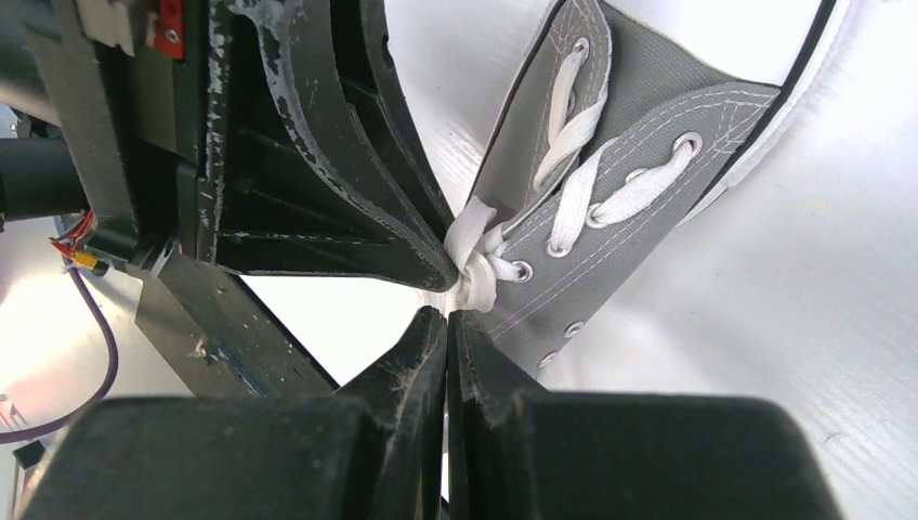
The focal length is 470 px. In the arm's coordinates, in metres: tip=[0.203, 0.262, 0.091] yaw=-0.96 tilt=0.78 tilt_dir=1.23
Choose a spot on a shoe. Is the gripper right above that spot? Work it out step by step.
Shoe: pixel (639, 124)
Spot straight below the gripper: (537, 257)
Error right in the image ≈ 0.047 m
Error up in the image ≈ 0.060 m
Image right, in the arm's axes = (cos(yaw), sin(yaw)) = (cos(-0.96), sin(-0.96)) = (0.574, -0.819)
Image up, in the arm's axes = (-sin(yaw), cos(yaw)) = (0.819, 0.574)
Move = error right × image right + error up × image up = 0.047 × (0.574, -0.819) + 0.060 × (0.819, 0.574) = (0.076, -0.004) m
New position = tip + move = (0.203, 0.262) + (0.076, -0.004) = (0.279, 0.258) m
Distance to move = √(0.076² + (-0.004)²) = 0.076 m
Lined up (within 0.02 m)? 0.076 ≥ 0.02, so no
